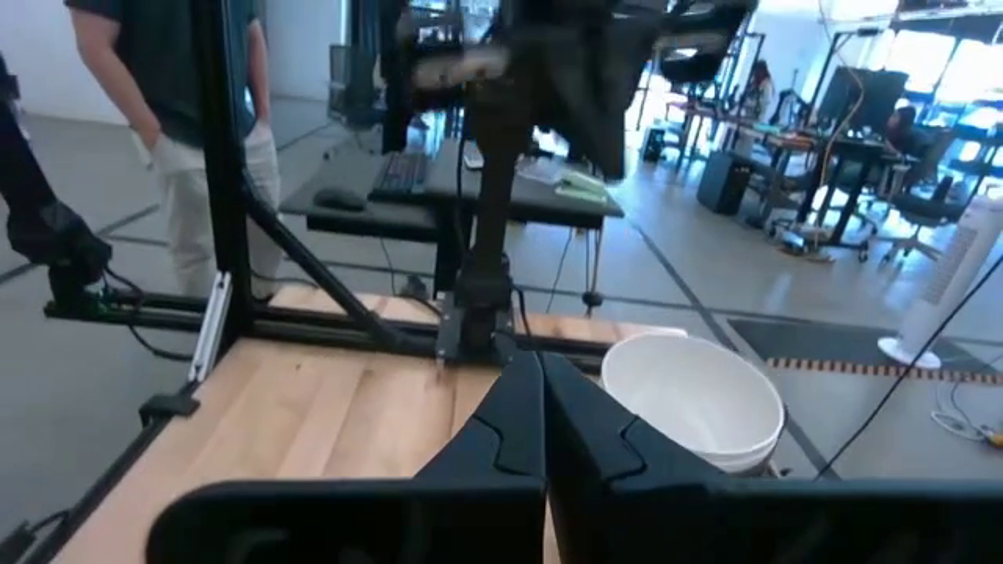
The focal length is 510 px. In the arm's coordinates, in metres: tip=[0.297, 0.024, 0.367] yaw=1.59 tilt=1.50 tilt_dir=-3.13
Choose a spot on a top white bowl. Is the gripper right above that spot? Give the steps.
Top white bowl: at (693, 403)
Going straight down, the gripper lands: below the image
Error right in the image: about 0.193 m
Error up in the image: about 0.280 m
Image right, in the arm's axes = (cos(yaw), sin(yaw)) = (cos(1.59), sin(1.59)) = (-0.019, 1.000)
Image up, in the arm's axes = (-sin(yaw), cos(yaw)) = (-1.000, -0.019)
Move = error right * image right + error up * image up = 0.193 * (-0.019, 1.000) + 0.280 * (-1.000, -0.019) = (-0.284, 0.188) m
New position = tip + move = (0.297, 0.024) + (-0.284, 0.188) = (0.013, 0.212) m
Distance to move = sqrt((-0.284)^2 + 0.188^2) = 0.341 m
Lined up (within 0.02 m)? 0.341 >= 0.02, so no
